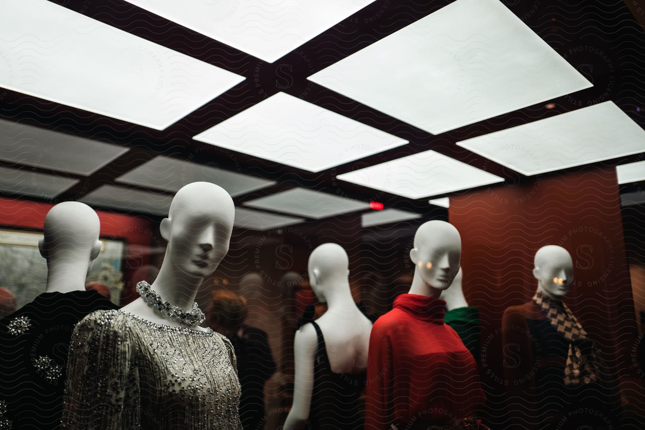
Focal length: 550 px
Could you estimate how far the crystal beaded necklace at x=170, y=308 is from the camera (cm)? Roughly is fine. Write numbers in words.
one hundred thirty-nine centimetres
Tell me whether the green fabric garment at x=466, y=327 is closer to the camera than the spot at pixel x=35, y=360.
no
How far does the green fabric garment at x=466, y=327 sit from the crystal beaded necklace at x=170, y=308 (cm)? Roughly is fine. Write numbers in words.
one hundred four centimetres
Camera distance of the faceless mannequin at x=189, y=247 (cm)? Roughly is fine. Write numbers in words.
one hundred forty-three centimetres
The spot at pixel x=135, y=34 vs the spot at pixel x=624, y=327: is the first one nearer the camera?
yes
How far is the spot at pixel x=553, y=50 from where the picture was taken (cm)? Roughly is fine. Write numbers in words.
two hundred one centimetres
